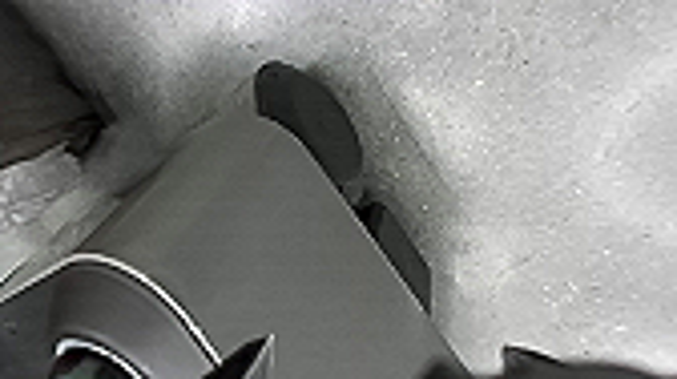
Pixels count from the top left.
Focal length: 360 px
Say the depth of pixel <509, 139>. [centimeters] I'd estimate 33.7 centimeters.
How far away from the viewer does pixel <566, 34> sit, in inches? Somewhere near 11.3 inches.
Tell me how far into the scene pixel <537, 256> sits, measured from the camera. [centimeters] 38.3 centimeters.
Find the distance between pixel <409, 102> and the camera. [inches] Depth: 13.7 inches.
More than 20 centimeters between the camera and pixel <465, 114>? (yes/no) yes
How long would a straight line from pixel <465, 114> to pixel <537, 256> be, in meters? About 0.173 meters.
